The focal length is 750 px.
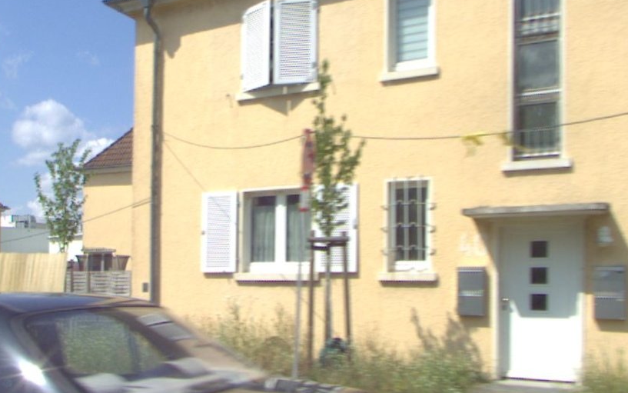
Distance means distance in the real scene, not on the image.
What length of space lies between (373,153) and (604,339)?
3.98 meters

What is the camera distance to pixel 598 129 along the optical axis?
1063 centimetres

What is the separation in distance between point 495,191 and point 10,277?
9.45 metres

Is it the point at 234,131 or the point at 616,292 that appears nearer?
the point at 616,292

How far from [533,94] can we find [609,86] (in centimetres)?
94

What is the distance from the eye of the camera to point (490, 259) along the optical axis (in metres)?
11.0

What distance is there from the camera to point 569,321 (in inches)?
420

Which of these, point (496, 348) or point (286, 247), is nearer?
point (496, 348)

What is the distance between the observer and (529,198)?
10857mm

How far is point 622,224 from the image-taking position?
10.4 metres

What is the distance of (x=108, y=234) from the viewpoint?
104ft

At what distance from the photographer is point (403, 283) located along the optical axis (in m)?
11.4

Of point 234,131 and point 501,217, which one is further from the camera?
point 234,131

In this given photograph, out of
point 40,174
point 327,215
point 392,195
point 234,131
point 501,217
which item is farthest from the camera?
point 40,174

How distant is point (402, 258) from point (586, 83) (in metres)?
3.31

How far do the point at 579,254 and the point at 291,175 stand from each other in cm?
431

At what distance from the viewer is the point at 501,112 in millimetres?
11117

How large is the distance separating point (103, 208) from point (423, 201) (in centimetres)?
2311

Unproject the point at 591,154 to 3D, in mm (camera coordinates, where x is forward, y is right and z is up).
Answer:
(10632, 3531, 491)

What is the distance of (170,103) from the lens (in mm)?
13423

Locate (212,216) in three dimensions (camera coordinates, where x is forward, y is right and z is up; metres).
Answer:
(12.76, -1.74, -0.32)

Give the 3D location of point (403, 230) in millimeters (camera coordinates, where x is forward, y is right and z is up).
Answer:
(11619, 1276, -500)

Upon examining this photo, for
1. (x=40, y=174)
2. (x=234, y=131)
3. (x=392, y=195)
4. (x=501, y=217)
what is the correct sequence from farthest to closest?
1. (x=40, y=174)
2. (x=234, y=131)
3. (x=392, y=195)
4. (x=501, y=217)
